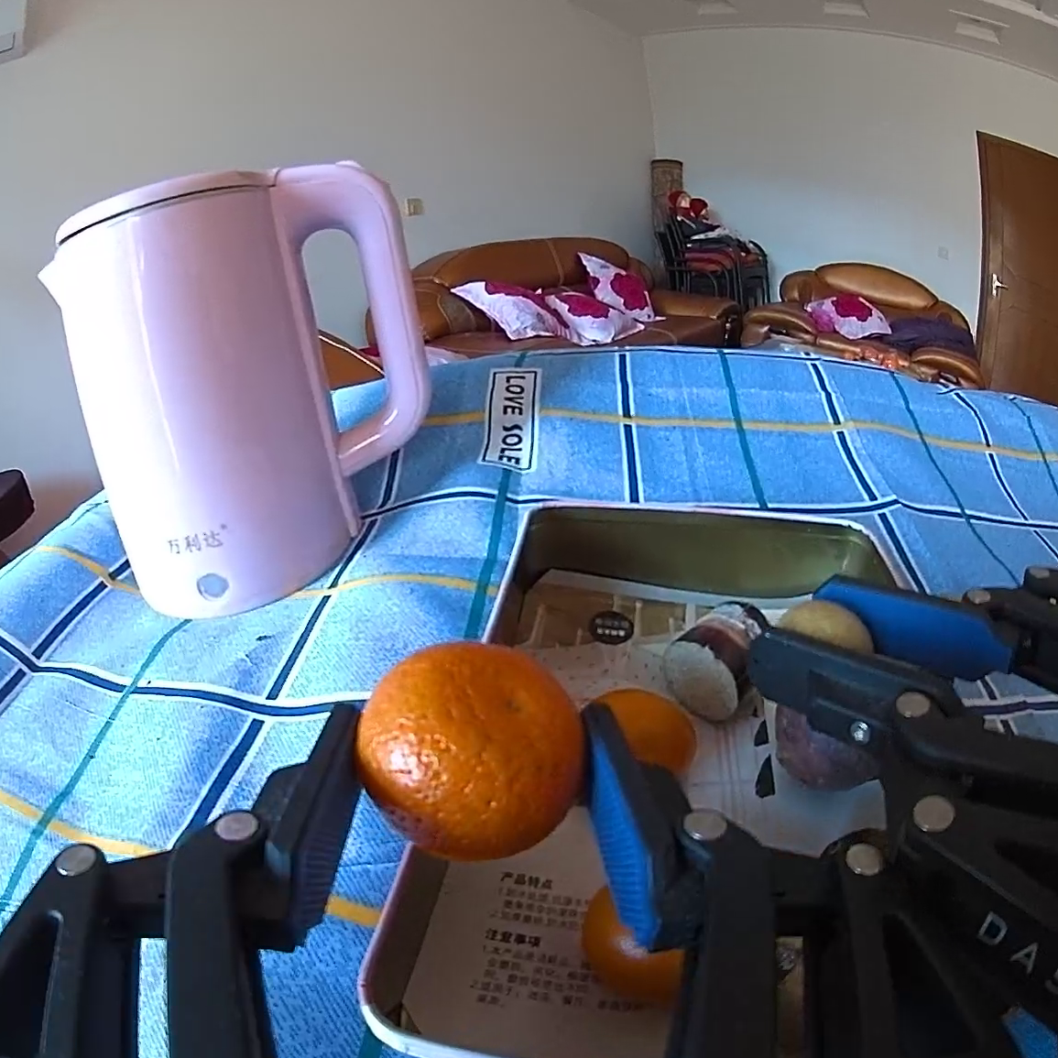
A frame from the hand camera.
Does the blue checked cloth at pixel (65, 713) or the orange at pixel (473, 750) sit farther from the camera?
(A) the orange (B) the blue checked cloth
B
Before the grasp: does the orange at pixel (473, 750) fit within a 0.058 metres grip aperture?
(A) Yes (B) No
A
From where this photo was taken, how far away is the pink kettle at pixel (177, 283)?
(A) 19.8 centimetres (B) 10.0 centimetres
A
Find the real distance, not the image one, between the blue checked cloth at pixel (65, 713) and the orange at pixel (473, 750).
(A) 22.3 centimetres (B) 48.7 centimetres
A
